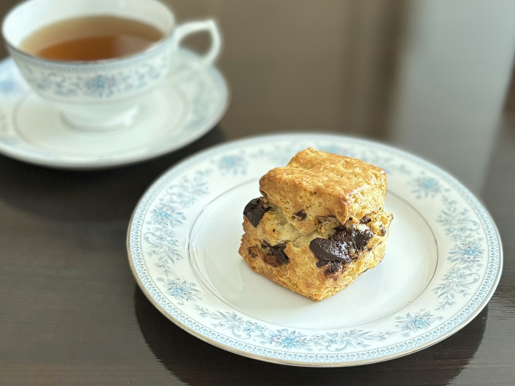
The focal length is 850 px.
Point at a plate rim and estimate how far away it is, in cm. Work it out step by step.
Location: (298, 362)
Endpoints: (128, 236), (501, 269)
Size in the image = √((501 - 128)² + (269 - 236)²) = 374 px
Real size ≈ 15.3 cm
Distance from the camera = focal length × real size / size in the image = 850 × 15.3 / 374 = 34.8 cm
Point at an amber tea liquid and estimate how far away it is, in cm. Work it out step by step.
Location: (90, 38)
Endpoints: (20, 45), (163, 34)
Size in the image = √((163 - 20)² + (45 - 34)²) = 143 px
Real size ≈ 8.5 cm
Distance from the camera = focal length × real size / size in the image = 850 × 8.5 / 143 = 50.5 cm
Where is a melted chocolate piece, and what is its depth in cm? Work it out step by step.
Location: (339, 247)
Endpoints: (316, 258), (371, 231)
Size in the image = √((371 - 316)² + (258 - 231)²) = 61 px
Real size ≈ 2.5 cm
Distance from the camera = focal length × real size / size in the image = 850 × 2.5 / 61 = 34.8 cm
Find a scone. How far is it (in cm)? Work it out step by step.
Location: (317, 224)
Endpoints: (257, 272), (383, 171)
Size in the image = √((383 - 257)² + (272 - 171)²) = 161 px
Real size ≈ 7.0 cm
Distance from the camera = focal length × real size / size in the image = 850 × 7.0 / 161 = 37.0 cm
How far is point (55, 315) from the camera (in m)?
0.378
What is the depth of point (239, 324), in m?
0.351
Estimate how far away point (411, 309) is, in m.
0.362
